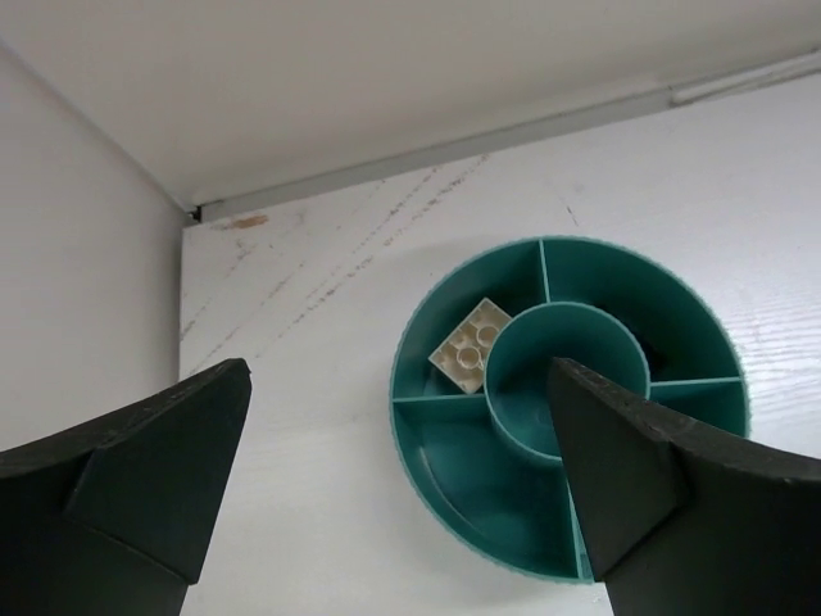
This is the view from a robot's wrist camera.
Q: I need to center on the teal divided bowl at (500, 513). Shift left or right? Answer in a sentence.
A: To center on the teal divided bowl at (500, 513), the arm must translate right.
